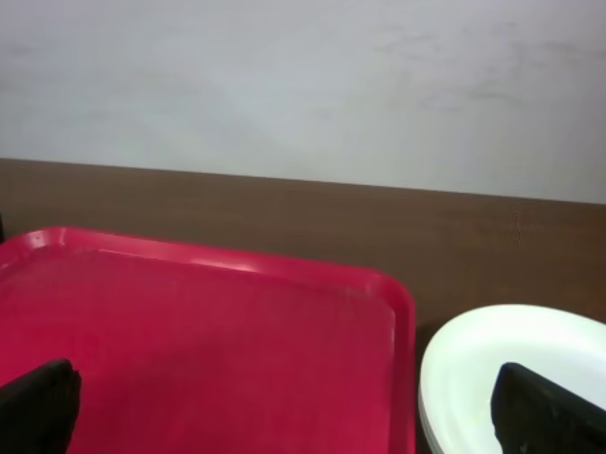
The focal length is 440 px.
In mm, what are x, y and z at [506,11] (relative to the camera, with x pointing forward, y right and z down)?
(503, 232, -247)

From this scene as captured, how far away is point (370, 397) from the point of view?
0.302 m

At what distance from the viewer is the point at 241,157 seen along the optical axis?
0.639 metres

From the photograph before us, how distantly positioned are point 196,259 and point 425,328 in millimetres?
227

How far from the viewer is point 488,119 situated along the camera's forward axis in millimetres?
563

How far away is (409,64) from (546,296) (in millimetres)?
312

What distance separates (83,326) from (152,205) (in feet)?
0.764

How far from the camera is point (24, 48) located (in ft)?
2.003

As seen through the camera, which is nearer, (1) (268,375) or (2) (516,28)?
(1) (268,375)

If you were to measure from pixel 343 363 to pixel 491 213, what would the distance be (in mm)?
332

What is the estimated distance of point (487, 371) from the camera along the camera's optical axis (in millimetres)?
313

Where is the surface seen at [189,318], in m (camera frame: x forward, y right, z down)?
(0.367, -0.097, 0.078)

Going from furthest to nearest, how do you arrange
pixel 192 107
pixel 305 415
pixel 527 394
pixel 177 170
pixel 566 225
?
pixel 177 170 → pixel 192 107 → pixel 566 225 → pixel 305 415 → pixel 527 394

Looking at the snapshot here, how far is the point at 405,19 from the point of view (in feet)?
1.710

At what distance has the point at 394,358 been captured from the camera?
0.334 m

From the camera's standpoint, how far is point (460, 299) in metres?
0.403

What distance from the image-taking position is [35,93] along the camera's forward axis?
64.1 centimetres

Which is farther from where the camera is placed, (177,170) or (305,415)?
(177,170)

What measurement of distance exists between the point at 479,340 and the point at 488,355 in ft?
0.039

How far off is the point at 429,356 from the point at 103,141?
0.584m

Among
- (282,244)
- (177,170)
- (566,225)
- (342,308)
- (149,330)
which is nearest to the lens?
(149,330)

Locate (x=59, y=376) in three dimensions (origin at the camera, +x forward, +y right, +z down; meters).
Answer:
(0.086, -0.050, 0.031)

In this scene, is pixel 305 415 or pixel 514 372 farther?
pixel 305 415
